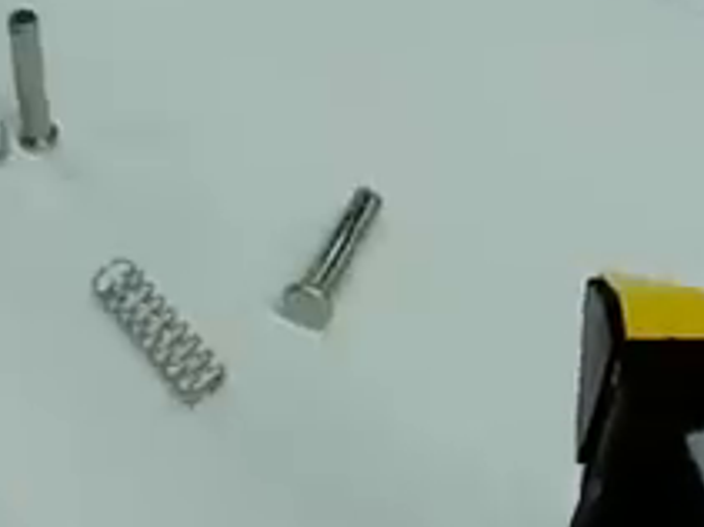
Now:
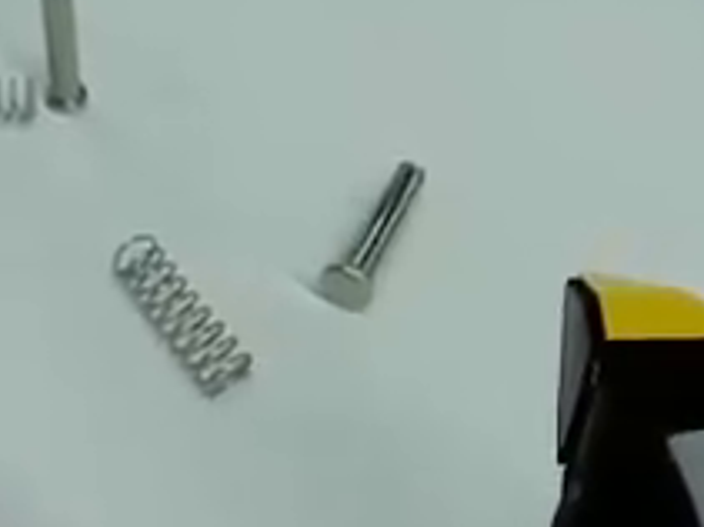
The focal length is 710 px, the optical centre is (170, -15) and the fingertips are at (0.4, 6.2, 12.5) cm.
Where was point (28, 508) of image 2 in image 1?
[10, 521]
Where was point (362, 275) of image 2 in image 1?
[321, 294]
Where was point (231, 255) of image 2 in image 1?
[208, 274]
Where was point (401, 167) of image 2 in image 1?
[358, 192]
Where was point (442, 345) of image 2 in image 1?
[403, 359]
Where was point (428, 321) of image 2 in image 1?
[392, 339]
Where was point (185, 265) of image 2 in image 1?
[160, 285]
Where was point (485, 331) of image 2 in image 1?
[445, 346]
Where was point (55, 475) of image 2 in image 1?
[36, 488]
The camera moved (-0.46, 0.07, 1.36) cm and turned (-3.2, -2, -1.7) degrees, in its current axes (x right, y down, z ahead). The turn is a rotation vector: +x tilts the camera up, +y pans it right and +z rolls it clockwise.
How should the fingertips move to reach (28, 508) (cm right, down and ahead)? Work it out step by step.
In image 1: (10, 521)
Lens distortion: too large to triangulate
Depth ≈ 13.4 cm
Right of the camera ≈ -3.4 cm
Down from the camera ≈ 12.6 cm
From the fingertips = (right, down, depth) - fingertips = (-3.4, 12.6, 13.4) - (0.4, 6.2, 12.5) = (-3.8, 6.4, 0.9) cm
Would closing now pinch that exact spot? no
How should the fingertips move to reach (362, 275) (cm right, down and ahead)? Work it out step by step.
In image 1: (321, 294)
Lens distortion: too large to triangulate
Depth ≈ 18.9 cm
Right of the camera ≈ 5.6 cm
Down from the camera ≈ 8.5 cm
From the fingertips = (right, down, depth) - fingertips = (5.6, 8.5, 18.9) - (0.4, 6.2, 12.5) = (5.2, 2.3, 6.4) cm
Would closing now pinch that exact spot? no
